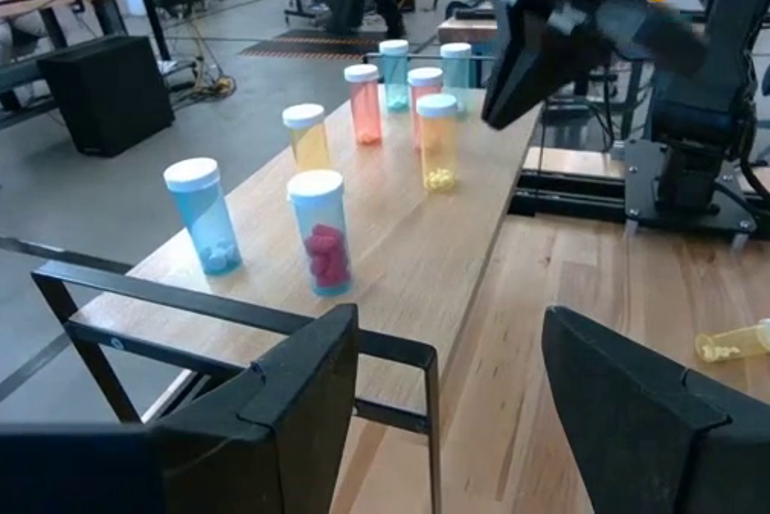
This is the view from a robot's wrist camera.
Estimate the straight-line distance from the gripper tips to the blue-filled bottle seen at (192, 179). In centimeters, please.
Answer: Roughly 18.6 centimeters
